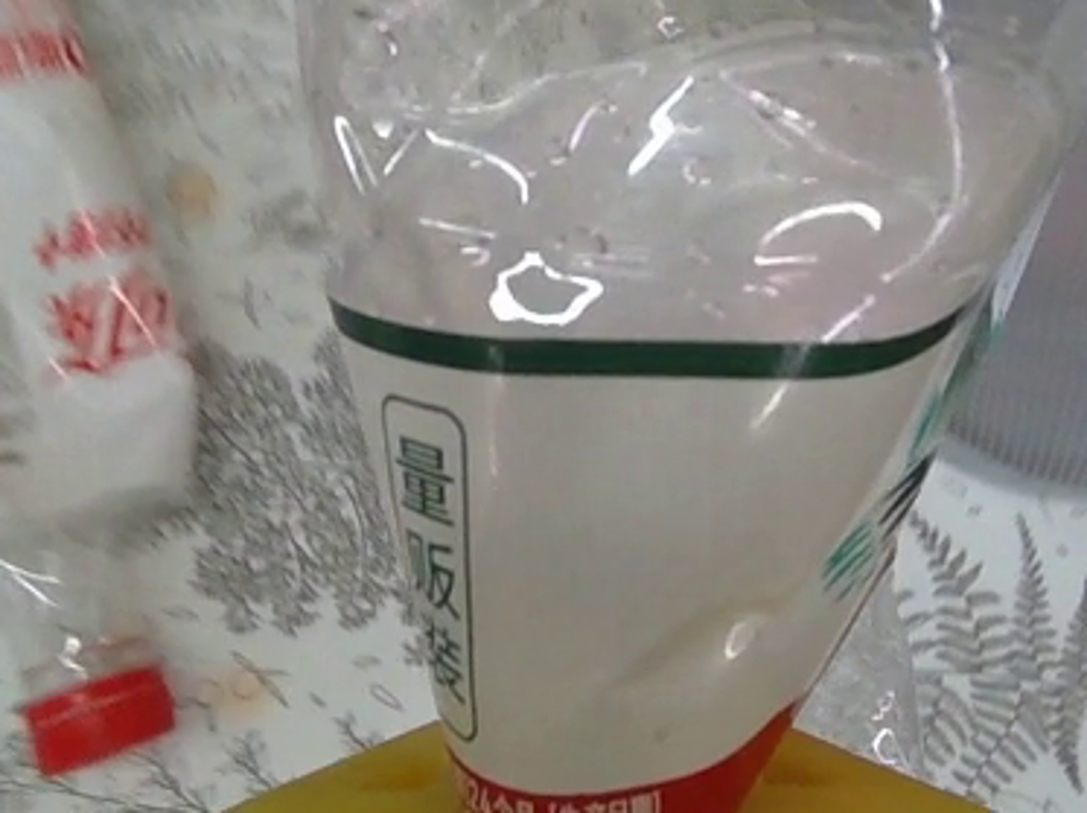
Prompt: Set the gripper width for the red cap: how wide is it in centimeters?
Response: 1.6

Prompt: What's the range from the camera to the red cap in centimeters?
Response: 23.3

